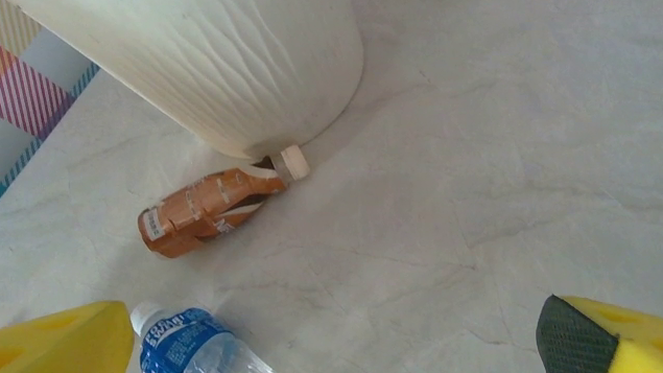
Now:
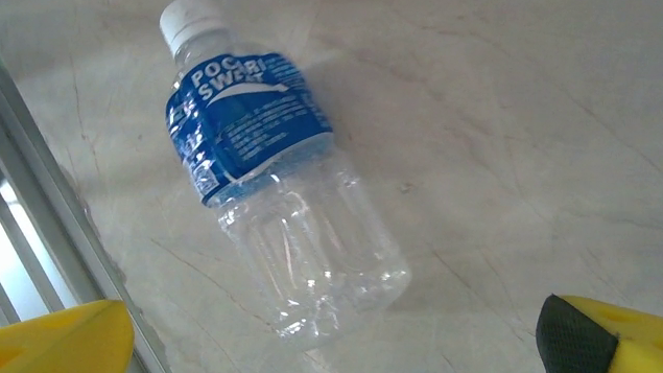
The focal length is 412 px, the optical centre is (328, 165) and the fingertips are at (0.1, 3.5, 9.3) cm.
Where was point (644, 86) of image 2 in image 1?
[372, 226]
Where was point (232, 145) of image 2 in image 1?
[171, 362]
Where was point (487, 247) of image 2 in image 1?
[344, 353]
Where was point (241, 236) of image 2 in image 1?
out of view
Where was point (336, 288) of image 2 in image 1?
out of view
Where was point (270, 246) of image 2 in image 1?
out of view
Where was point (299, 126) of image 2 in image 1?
[203, 336]
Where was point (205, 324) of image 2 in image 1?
out of view
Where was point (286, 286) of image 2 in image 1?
out of view
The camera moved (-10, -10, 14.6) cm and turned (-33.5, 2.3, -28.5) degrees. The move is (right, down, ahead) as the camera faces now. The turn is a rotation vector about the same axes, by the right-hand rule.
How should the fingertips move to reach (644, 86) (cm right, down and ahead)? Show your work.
Same point in image 1: (372, 226)
Lens distortion: small
Without the rotation = (372, 226) rotated by (33.5, -2.3, 28.5) degrees = (385, -5)
Shift in x = 385 - 644 = -259 px
Pixels from centre = 385 - 328 = 57 px
Depth = (focal length × move right - pixels from centre × move ahead) / shift = (412 × (-10) - 57 × 14.6) / (-259) = (-4120 - 832.2) / (-259) = -4952.2 / (-259) = 19.1 cm
Right of the camera ≈ 14.9 cm
Down from the camera ≈ -3.7 cm
Offset = (right, down, depth) - fingertips = (14.9, -3.7, 19.1) - (0.1, 3.5, 9.3) = (14.8, -7.2, 9.8) cm
Between the fingers? no
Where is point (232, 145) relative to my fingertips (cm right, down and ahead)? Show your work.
Same point in image 1: (171, 362)
Lens distortion: small
Without the rotation = (171, 362) rotated by (33.5, -2.3, 28.5) degrees = (144, 19)
Shift in y = 19 - 145 = -126 px
Pixels from centre = 19 - 165 = -146 px
Depth = (focal length × move down - pixels from centre × move ahead) / shift = (412 × (-10) - (-146) × 14.6) / (-126) = (-4120 - (-2131.6)) / (-126) = -1988.4 / (-126) = 15.8 cm
Right of the camera = (x - centre x) × depth / focal length = (232 - 328) × 15.8 / 412 = -3.7 cm
Down from the camera = (y - centre y) × depth / focal length = (145 - 165) × 15.8 / 412 = -0.8 cm
Offset = (right, down, depth) - fingertips = (-3.7, -0.8, 15.8) - (0.1, 3.5, 9.3) = (-3.8, -4.3, 6.5) cm
Between the fingers? no
